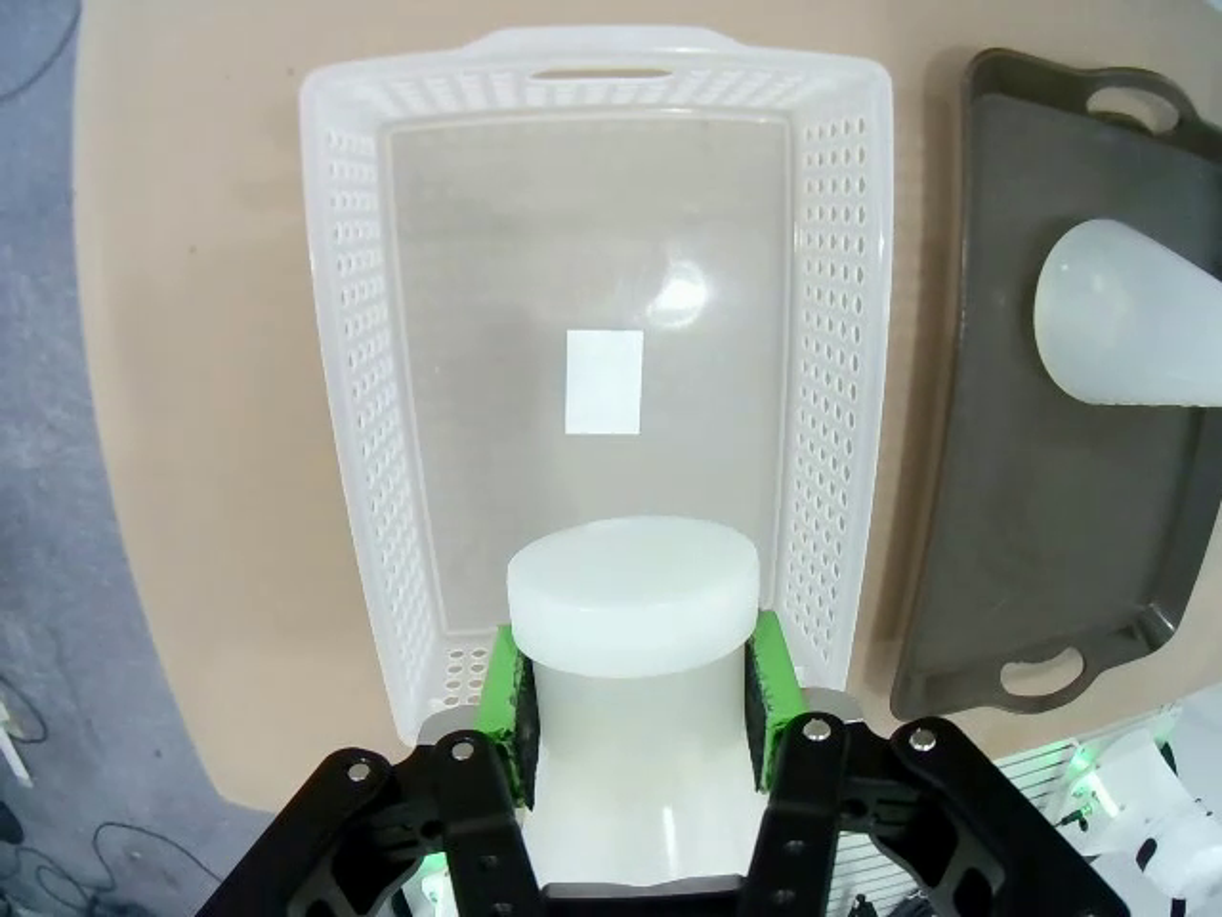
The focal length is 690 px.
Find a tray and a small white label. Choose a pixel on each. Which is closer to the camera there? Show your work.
Tray: pixel (1075, 507), depth ≈ 37.8 cm
Small white label: pixel (604, 358), depth ≈ 31.6 cm
Comparison: 31.6 < 37.8
Answer: small white label
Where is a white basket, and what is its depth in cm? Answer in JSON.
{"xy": [430, 268], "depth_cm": 29.3}
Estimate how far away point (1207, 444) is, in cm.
37.1
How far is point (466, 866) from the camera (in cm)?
8.2
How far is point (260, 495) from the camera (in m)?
0.319
